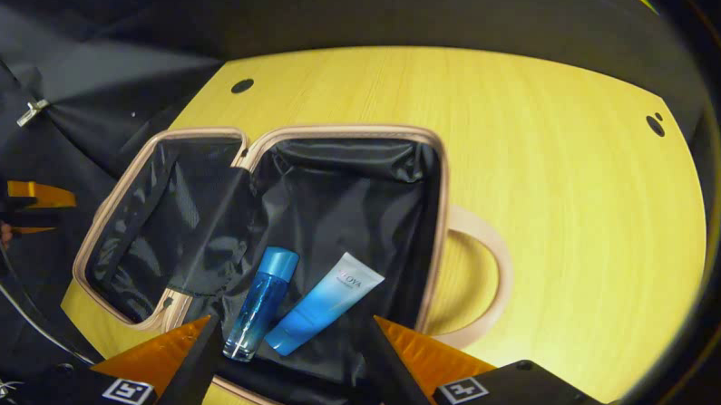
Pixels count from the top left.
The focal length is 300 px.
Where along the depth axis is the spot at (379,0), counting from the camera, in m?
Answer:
About 0.382 m
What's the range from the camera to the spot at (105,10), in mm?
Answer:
About 298 mm
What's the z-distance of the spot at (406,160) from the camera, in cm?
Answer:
About 30.4 cm
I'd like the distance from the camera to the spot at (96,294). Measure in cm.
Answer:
About 23.1 cm
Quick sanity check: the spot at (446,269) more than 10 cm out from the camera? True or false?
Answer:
True
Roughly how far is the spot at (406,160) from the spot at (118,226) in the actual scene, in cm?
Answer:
About 40.4 cm
